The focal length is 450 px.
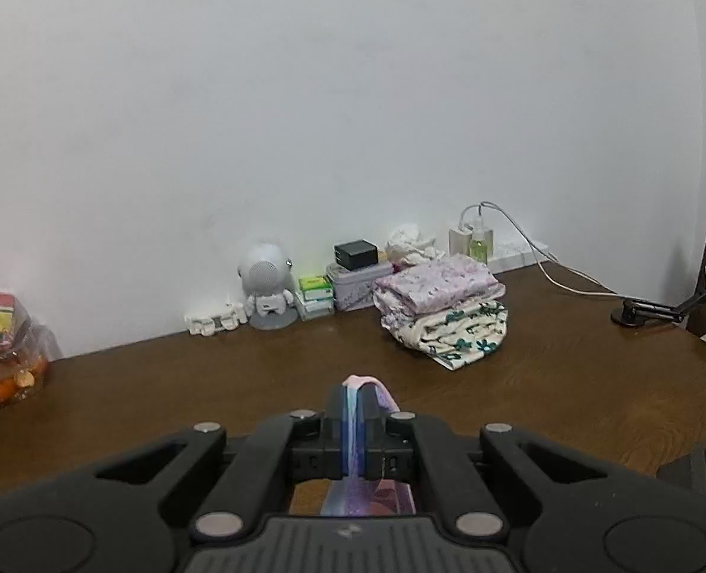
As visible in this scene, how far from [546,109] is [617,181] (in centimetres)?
28.6

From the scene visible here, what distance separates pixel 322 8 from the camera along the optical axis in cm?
63.1

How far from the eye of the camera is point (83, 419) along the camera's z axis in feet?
1.691

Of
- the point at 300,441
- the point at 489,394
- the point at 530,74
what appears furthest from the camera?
the point at 530,74

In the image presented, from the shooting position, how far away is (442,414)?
47.6 centimetres

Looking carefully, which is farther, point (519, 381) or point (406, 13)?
point (406, 13)

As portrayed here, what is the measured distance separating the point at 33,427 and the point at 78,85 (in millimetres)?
535

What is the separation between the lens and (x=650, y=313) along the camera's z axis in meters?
0.579

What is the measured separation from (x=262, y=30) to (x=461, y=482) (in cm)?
72.6

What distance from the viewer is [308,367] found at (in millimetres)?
602

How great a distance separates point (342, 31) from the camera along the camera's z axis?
2.140 feet

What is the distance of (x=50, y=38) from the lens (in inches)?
20.32

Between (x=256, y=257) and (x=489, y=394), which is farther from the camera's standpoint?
(x=256, y=257)

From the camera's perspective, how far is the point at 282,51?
64.1 cm

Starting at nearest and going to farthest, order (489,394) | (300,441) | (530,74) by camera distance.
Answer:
(300,441), (489,394), (530,74)

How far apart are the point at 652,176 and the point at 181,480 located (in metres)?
1.229

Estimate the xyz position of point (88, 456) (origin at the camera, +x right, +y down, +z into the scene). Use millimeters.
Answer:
(-323, 209, 444)

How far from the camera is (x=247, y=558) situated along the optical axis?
0.167ft

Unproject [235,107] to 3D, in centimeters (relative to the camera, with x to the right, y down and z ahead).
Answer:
(-18.8, -28.7, 65.3)

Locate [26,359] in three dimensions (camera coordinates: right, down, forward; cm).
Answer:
(-54.7, 12.3, 58.8)

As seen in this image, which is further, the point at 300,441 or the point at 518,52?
the point at 518,52

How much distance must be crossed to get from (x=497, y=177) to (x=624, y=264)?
490 millimetres

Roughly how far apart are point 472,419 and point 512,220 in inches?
20.30
